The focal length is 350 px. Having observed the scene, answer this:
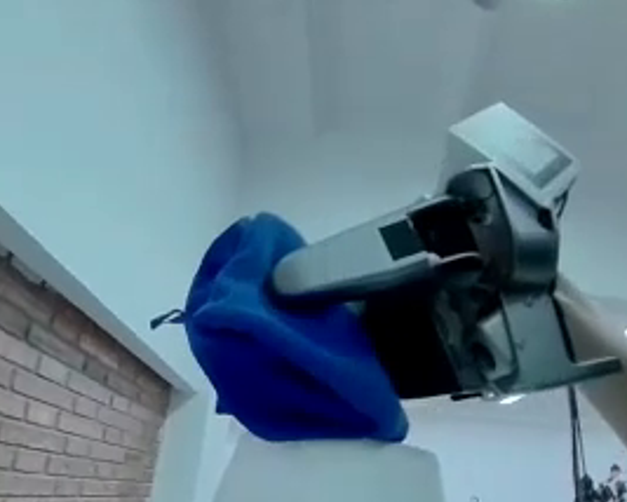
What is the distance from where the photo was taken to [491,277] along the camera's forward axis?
0.590 feet

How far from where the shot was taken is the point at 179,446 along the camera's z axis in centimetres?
126.5

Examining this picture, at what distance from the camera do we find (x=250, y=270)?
0.184 metres

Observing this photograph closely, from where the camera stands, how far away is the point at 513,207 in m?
0.173

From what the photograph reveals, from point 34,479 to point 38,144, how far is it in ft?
2.488

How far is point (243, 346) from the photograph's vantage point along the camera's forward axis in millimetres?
161

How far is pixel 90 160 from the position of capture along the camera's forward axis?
0.725 metres

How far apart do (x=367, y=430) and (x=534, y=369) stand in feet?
0.305

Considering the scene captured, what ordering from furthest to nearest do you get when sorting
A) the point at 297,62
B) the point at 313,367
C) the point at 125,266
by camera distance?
the point at 297,62
the point at 125,266
the point at 313,367

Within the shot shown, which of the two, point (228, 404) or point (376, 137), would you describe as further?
point (376, 137)

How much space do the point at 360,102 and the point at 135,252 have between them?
190.9 centimetres

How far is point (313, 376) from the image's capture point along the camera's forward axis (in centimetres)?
16.5

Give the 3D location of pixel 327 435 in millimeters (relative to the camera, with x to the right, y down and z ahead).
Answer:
(12, 97, 176)

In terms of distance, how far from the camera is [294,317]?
178 millimetres

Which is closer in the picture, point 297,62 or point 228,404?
point 228,404

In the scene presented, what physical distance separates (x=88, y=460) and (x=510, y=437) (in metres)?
4.787

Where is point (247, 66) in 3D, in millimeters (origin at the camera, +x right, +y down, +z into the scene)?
(-332, -1096, 2090)

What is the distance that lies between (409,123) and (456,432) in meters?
3.493

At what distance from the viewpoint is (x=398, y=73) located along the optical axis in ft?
7.247

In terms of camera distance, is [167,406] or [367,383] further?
[167,406]

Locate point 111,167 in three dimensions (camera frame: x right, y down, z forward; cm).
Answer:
(-48.5, -23.6, 81.9)

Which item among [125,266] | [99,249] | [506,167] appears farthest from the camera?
[125,266]

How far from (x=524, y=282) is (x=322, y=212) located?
6.558 feet
